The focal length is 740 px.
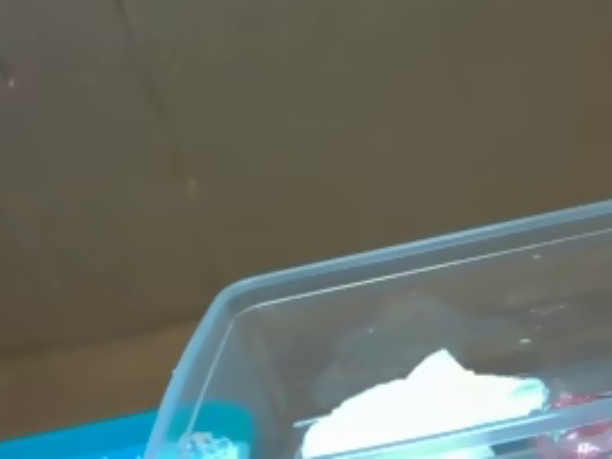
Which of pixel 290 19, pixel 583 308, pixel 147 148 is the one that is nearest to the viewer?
pixel 583 308

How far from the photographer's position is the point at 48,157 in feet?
2.049

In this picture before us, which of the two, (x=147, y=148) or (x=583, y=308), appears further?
(x=147, y=148)

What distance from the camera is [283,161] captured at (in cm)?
60.6

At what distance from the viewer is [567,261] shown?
0.417 meters

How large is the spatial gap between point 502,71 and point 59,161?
1.168 ft

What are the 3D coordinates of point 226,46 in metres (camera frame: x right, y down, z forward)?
(-0.055, -0.135, 0.577)

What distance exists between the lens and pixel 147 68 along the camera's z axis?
0.590 meters

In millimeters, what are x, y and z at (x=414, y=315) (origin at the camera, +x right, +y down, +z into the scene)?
(66, 52, 438)

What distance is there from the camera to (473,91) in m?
0.569

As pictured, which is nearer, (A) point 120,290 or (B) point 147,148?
(B) point 147,148

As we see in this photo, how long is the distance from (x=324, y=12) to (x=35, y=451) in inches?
14.31

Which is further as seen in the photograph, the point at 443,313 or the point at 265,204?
the point at 265,204

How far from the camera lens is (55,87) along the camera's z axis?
23.71 inches

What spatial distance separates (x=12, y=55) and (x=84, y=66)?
52 millimetres

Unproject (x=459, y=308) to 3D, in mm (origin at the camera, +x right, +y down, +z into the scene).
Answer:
(94, 48, 435)

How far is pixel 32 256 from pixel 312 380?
31.9 cm

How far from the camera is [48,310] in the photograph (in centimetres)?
67.9

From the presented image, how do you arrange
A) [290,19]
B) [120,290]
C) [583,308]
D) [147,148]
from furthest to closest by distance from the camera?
[120,290] → [147,148] → [290,19] → [583,308]

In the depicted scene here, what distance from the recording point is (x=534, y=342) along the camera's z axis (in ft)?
1.428

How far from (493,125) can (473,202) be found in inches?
2.60

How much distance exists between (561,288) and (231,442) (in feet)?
0.689

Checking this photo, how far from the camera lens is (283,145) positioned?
0.601 m
